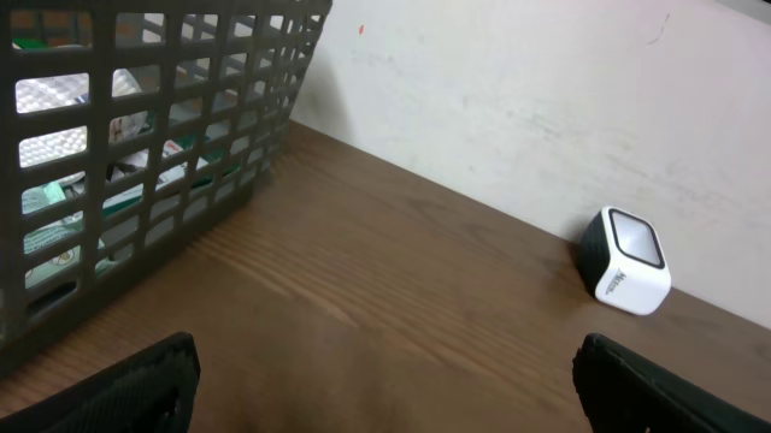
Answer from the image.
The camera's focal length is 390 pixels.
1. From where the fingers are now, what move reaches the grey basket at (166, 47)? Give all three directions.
10.2 cm left, 6.4 cm up and 12.6 cm forward
